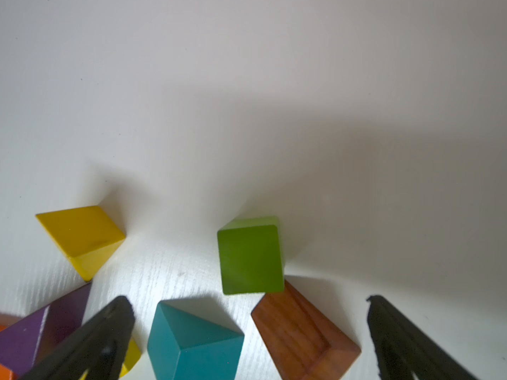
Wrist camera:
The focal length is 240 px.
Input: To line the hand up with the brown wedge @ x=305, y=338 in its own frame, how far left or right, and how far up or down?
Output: Right by 2.9 centimeters, down by 3.3 centimeters.
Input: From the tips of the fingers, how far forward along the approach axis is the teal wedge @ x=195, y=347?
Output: 1.1 centimeters.
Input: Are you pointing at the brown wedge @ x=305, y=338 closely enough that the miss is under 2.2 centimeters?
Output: No.
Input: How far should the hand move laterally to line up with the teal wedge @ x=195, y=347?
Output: Left by 2.7 centimeters.
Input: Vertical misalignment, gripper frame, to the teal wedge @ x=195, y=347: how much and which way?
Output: Down by 4.3 centimeters.
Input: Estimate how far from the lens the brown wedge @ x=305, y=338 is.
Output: 11.9 centimeters.
